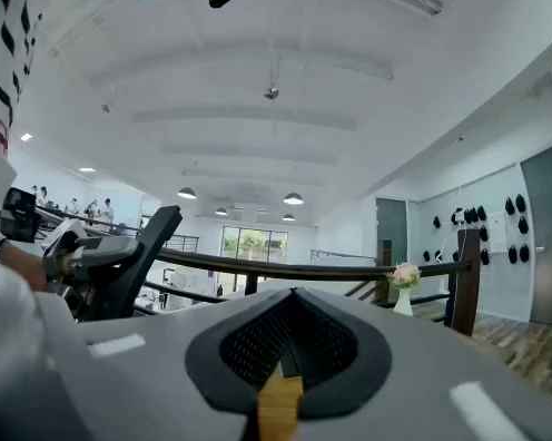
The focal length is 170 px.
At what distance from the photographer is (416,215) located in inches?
151.98

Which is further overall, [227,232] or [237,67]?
[227,232]

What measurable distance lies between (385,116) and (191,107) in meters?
4.532

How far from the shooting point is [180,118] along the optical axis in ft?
12.916

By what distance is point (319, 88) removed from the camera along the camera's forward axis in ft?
9.264

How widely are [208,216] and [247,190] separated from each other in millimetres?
2069

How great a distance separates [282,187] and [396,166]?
16.144ft

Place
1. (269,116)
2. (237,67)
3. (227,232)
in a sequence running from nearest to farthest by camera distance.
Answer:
1. (237,67)
2. (269,116)
3. (227,232)

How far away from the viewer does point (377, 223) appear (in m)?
3.910

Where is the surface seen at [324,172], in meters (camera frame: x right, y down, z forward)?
(1.716, -1.728, 5.701)

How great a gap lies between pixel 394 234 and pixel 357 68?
3934mm

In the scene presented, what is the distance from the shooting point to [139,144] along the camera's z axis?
4.500 m

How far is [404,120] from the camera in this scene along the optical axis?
1934mm

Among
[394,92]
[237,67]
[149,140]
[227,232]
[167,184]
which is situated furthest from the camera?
[227,232]

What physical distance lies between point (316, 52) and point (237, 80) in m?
1.713

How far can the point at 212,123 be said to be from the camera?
4.145 metres

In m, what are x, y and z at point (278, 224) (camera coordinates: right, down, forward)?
(0.121, 0.182, 7.783)

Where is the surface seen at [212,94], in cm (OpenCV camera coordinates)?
(-154.6, -288.6, 323.1)

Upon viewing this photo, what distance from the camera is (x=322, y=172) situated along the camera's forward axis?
5.721m

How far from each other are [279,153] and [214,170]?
2.758 m

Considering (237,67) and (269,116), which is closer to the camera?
(237,67)

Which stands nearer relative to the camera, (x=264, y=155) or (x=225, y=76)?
(x=225, y=76)

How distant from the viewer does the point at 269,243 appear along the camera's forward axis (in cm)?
745.9
